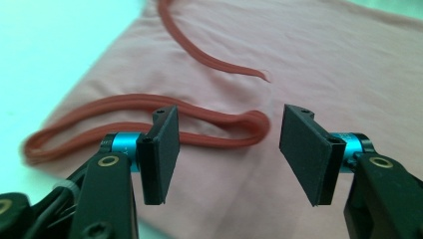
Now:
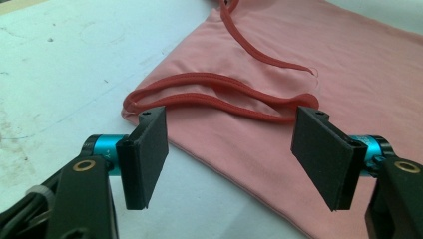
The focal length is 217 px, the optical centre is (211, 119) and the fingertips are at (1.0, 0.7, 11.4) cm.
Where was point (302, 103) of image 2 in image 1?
[250, 124]
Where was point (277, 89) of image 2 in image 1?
[226, 101]
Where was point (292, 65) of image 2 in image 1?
[241, 68]
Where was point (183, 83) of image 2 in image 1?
[103, 111]
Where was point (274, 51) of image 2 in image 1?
[224, 47]
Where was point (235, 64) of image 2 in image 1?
[171, 76]
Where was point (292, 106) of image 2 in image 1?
[241, 125]
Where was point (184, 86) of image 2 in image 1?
[105, 115]
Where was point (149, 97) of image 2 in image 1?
[59, 136]
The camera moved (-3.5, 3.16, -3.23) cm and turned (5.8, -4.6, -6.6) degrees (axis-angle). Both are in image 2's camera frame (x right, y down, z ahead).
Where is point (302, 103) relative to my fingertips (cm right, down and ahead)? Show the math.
Same point in image 1: (250, 124)
Lens distortion: small
Corrected for the turn = (250, 124) rotated by (-5.8, 4.6, 6.6) degrees = (267, 152)
Disparity in y = 152 - 103 = 49 px
Pixels from centre = 152 - 119 = 33 px
Depth = (focal length * move down - pixels from centre * move ahead) / disparity = (217 * 3.16 - 33 * (-3.23)) / 49 = (685.72 - (-106.59)) / 49 = 792.31 / 49 = 16.2 cm
Right of the camera = (x - centre x) * depth / focal length = (302 - 211) * 16.2 / 217 = 6.8 cm
Down from the camera = (y - centre y) * depth / focal length = (103 - 119) * 16.2 / 217 = -1.2 cm
From the fingertips = (right, down, depth) - fingertips = (6.8, -1.2, 16.2) - (1.0, 0.7, 11.4) = (5.8, -1.9, 4.8) cm
Between the fingers? no
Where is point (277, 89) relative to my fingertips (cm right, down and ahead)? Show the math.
Same point in image 1: (226, 101)
Lens distortion: small
Corrected for the turn = (226, 101) rotated by (-5.8, 4.6, 6.6) degrees = (244, 126)
Disparity in y = 126 - 89 = 37 px
Pixels from centre = 126 - 119 = 7 px
Depth = (focal length * move down - pixels from centre * move ahead) / disparity = (217 * 3.16 - 7 * (-3.23)) / 37 = (685.72 - (-22.61)) / 37 = 708.33 / 37 = 19.1 cm
Right of the camera = (x - centre x) * depth / focal length = (277 - 211) * 19.1 / 217 = 5.8 cm
Down from the camera = (y - centre y) * depth / focal length = (89 - 119) * 19.1 / 217 = -2.6 cm
From the fingertips = (right, down, depth) - fingertips = (5.8, -2.6, 19.1) - (1.0, 0.7, 11.4) = (4.8, -3.3, 7.7) cm
Between the fingers? no
